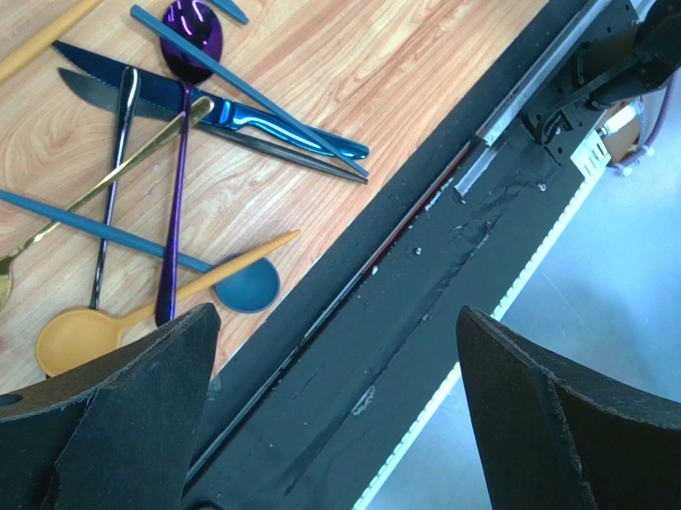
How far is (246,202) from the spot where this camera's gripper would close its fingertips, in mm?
196

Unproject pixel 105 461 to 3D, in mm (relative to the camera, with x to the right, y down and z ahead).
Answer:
(-40, 35, 77)

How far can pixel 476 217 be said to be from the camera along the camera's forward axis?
0.41 m

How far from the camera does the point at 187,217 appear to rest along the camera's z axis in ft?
1.01

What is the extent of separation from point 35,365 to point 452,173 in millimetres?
338

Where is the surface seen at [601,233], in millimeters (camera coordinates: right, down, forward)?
(273, -23, 480)

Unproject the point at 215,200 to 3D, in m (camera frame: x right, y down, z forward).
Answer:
(-0.086, -0.038, 0.315)

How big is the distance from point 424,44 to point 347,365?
0.27m

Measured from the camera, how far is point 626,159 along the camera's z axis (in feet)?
1.61

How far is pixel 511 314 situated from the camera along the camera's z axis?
1.407ft

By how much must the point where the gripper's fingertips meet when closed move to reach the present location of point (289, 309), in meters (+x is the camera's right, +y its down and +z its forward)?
(-0.038, 0.021, 0.199)

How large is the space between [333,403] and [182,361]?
0.845 ft

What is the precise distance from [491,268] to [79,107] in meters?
0.34

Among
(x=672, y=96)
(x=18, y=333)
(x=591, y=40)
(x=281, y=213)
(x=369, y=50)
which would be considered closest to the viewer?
(x=18, y=333)

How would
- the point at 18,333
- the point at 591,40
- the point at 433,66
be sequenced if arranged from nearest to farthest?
the point at 18,333
the point at 433,66
the point at 591,40

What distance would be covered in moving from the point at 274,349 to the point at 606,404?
295mm

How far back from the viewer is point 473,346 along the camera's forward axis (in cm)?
12.8

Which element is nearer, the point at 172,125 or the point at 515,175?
the point at 172,125

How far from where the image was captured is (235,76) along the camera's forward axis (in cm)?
30.6

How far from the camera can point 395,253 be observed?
0.38 meters

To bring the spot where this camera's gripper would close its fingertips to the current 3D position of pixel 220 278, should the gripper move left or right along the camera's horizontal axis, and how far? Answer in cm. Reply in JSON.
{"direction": "left", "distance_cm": 7.8}

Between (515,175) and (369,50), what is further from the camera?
(515,175)

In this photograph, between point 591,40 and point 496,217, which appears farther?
point 591,40

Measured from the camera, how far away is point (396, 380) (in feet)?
1.23

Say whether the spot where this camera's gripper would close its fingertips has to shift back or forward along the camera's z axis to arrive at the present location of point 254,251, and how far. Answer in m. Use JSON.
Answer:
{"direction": "forward", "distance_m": 0.166}

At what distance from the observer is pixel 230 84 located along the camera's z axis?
317 mm

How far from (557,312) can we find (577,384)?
41.2 centimetres
